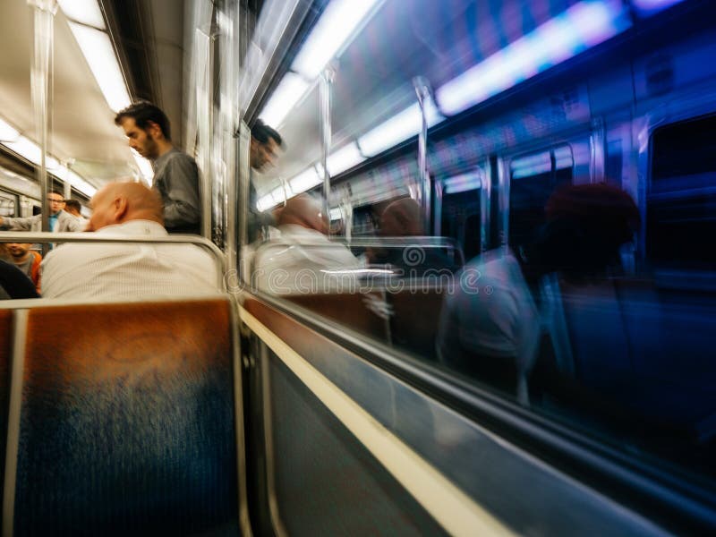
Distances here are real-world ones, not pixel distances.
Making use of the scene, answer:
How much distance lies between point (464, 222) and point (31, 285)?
7.49ft

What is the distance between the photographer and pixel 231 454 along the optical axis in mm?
1389

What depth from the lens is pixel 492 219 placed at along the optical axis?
2803 mm

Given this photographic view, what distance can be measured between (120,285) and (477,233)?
1.96 meters

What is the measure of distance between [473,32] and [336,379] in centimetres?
229

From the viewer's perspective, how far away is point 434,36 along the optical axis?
2584mm

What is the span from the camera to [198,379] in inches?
53.6

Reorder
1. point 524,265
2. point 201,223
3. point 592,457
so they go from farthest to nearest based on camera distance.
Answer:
point 201,223 > point 524,265 > point 592,457

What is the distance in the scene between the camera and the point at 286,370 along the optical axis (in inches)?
42.6

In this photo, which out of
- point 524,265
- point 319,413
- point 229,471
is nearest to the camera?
point 319,413

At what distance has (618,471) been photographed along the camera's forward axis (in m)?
0.30

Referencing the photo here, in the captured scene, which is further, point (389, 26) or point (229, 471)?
point (389, 26)

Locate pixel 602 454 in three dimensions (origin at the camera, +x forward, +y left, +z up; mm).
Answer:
(328, -203, -154)

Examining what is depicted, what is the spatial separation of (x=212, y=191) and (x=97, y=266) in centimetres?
153

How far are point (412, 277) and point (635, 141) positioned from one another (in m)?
1.17

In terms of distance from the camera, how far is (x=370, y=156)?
3146mm

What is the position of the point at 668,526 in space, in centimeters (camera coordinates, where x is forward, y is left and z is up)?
(25, -20, -17)

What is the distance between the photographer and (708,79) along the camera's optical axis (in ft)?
5.27

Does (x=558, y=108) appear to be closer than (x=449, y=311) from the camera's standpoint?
No

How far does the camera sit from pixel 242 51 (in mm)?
1907

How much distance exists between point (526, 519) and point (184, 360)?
126 centimetres

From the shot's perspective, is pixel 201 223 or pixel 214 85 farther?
pixel 214 85

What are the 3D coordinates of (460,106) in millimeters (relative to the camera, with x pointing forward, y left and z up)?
(2031, -526, 830)
